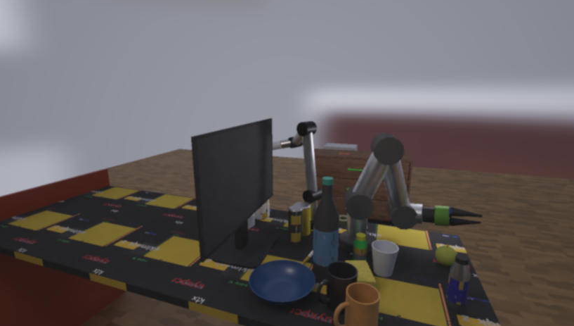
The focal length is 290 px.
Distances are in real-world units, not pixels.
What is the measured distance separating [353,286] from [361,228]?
0.33 metres

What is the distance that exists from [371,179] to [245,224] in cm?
45.9

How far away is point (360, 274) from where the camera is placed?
2.689 feet

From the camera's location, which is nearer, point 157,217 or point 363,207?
point 363,207

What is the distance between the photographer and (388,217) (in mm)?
2214

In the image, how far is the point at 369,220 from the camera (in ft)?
7.64

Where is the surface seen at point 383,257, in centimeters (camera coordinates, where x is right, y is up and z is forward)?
(28.4, -27.8, 84.9)

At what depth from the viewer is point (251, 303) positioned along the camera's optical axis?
2.508 ft

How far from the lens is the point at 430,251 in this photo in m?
1.01

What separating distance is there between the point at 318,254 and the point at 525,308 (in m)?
1.76

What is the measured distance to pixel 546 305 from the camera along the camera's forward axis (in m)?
1.80

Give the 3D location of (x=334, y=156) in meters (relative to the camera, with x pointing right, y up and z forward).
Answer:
(0.373, 0.047, 2.229)

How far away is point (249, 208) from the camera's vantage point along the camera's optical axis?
1.01m

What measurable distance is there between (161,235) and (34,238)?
0.48 metres

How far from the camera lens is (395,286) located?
82.8cm

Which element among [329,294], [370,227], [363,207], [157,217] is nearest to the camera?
[329,294]

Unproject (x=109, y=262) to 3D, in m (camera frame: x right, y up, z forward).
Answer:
(-0.581, -0.327, 0.947)

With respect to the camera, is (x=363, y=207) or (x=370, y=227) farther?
(x=370, y=227)

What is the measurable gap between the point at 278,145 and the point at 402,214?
2.138 ft

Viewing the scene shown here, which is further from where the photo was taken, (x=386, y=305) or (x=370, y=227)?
(x=370, y=227)

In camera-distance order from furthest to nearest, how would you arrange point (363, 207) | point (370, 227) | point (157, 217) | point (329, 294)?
point (157, 217) → point (370, 227) → point (363, 207) → point (329, 294)

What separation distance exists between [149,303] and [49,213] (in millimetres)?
840

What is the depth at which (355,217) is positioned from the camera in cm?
97.5
